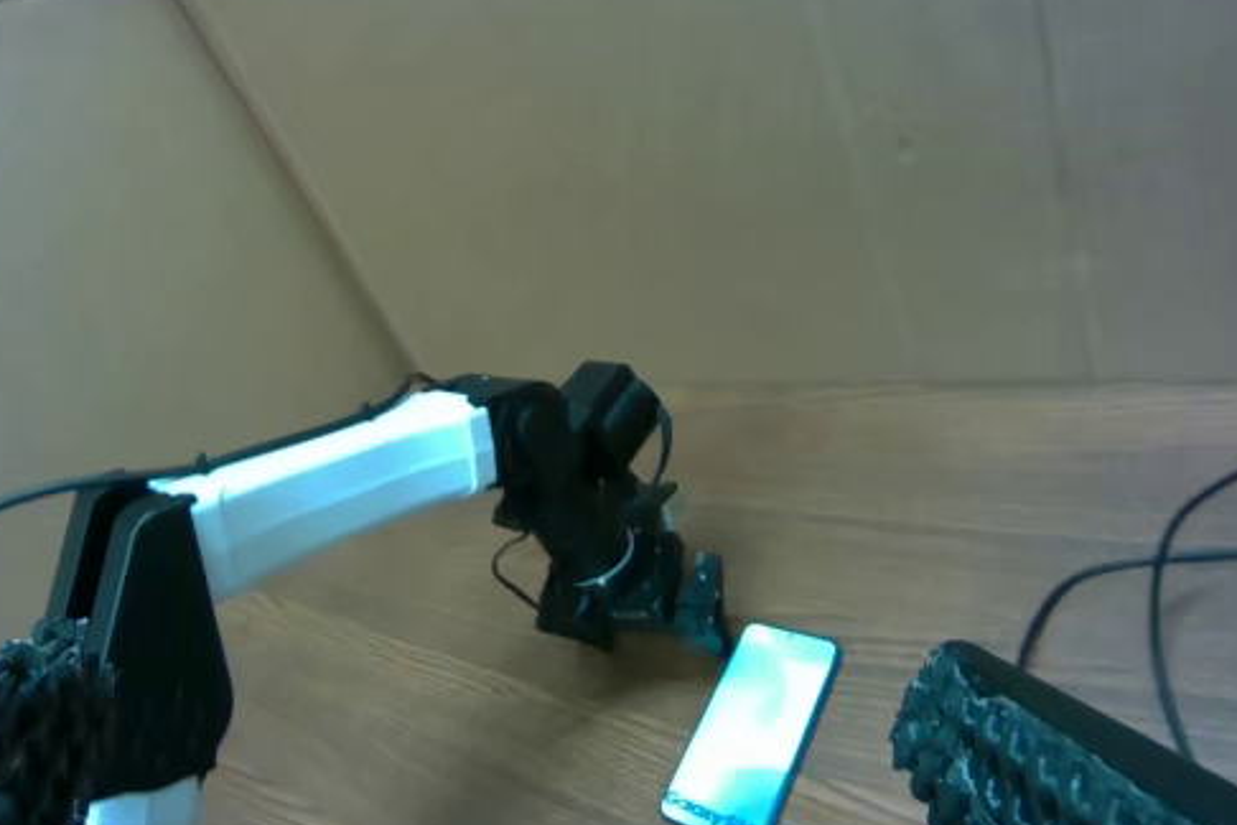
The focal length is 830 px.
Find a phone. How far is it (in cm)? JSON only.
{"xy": [744, 752], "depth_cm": 55.5}
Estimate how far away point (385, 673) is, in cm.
79.3
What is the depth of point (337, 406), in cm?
119.2
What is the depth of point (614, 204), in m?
0.81
